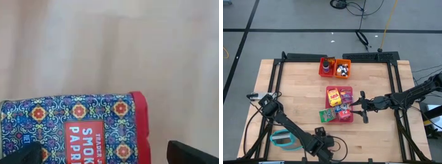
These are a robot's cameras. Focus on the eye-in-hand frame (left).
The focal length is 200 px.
How far left/right must the TCP travel to sit in line with the blue patterned tin at (x=77, y=148) in cm?
Answer: 1.4 cm left
